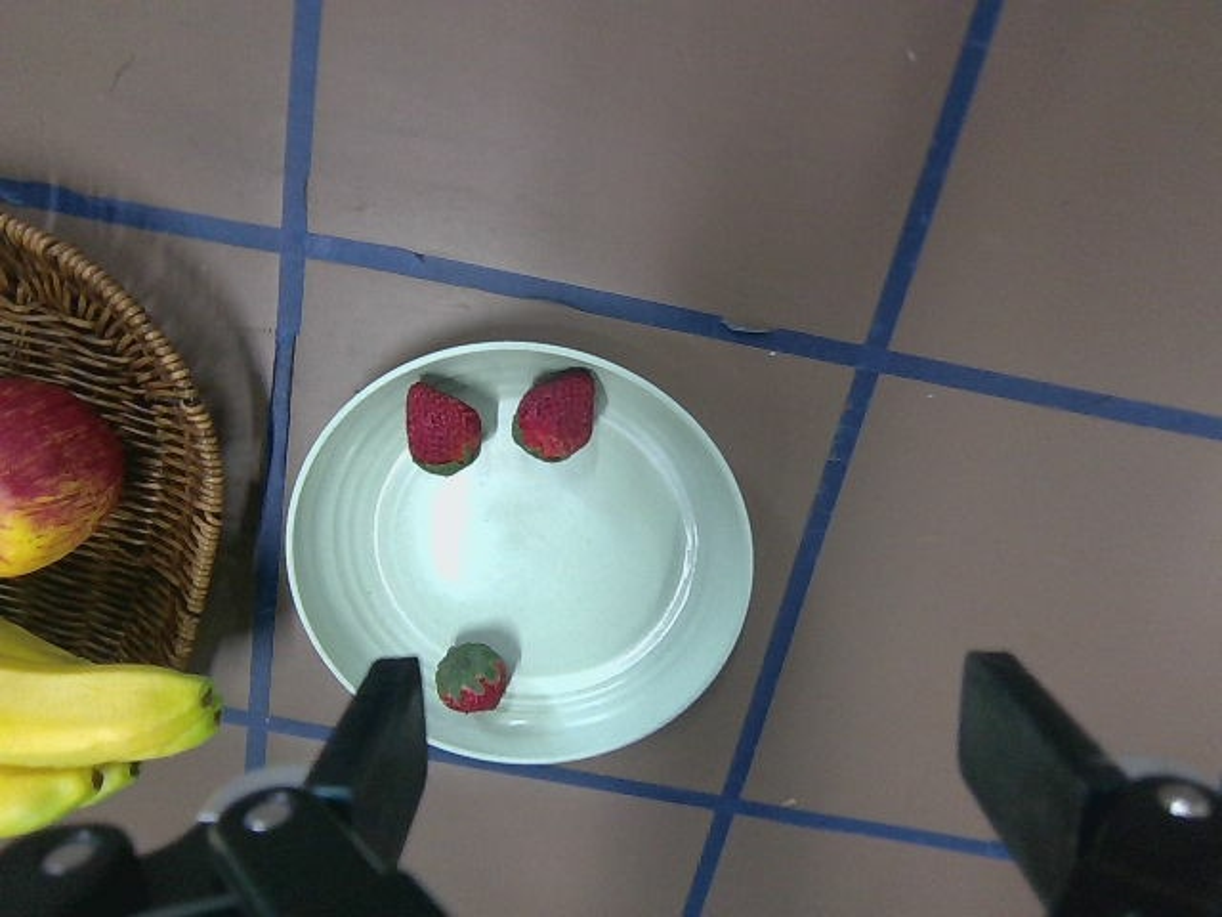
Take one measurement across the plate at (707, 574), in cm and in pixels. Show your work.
True size ≈ 19.6 cm
Edge pixels: (328, 425), (715, 677)
Size in the image = √((715 - 328)² + (677 - 425)²) = 462 px
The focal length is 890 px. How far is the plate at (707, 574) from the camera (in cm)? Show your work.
Distance = focal length · true size / size in the image = 890 · 19.6 / 462 = 37.8 cm
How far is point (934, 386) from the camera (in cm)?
37.0
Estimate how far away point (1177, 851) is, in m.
0.090
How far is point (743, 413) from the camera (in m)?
0.376
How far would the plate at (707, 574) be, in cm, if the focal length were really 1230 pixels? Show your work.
Distance = focal length · true size / size in the image = 1230 · 19.6 / 462 = 52.2 cm
